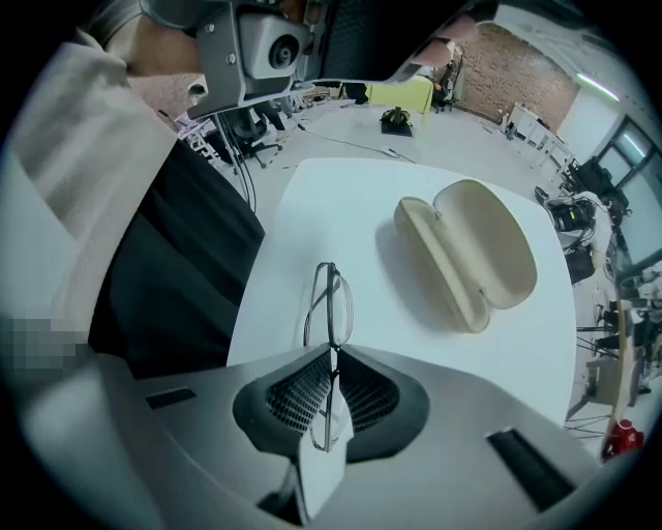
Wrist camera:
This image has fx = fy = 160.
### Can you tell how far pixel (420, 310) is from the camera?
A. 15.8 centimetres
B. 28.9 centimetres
A.

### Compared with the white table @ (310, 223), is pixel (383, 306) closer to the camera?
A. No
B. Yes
B.

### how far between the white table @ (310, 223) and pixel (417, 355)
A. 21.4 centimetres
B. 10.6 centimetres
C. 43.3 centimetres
A.

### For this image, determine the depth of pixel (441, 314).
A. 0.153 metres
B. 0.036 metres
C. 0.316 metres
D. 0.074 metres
A.

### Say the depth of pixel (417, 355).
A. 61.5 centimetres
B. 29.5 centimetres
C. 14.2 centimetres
C.

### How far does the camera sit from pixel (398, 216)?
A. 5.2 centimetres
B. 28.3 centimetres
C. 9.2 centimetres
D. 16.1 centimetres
D.

